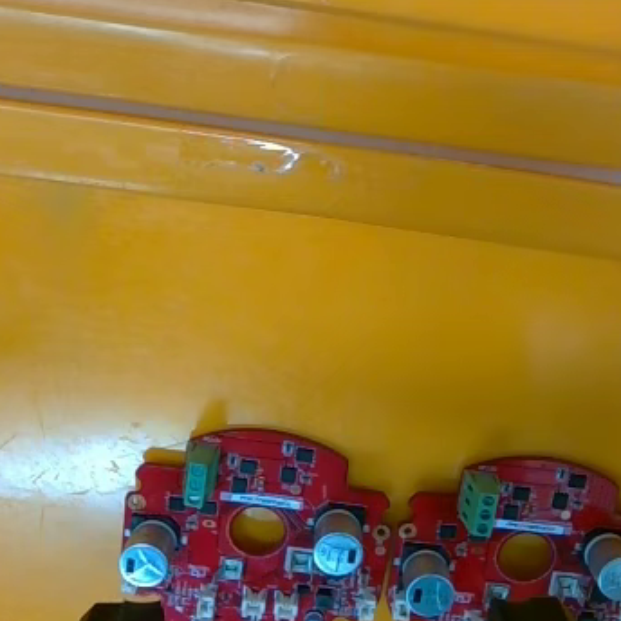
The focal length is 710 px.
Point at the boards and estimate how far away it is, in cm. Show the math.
Pixel: (257, 544)
Endpoints: (125, 533), (388, 559)
Size in pixels = √((388 - 125)² + (559 - 533)²) = 264 px
True size ≈ 9.0 cm
Depth = focal length × true size / size in pixels = 710 × 9.0 / 264 = 24.2 cm
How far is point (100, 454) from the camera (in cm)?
24.2
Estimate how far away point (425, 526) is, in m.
0.242
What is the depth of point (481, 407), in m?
0.230
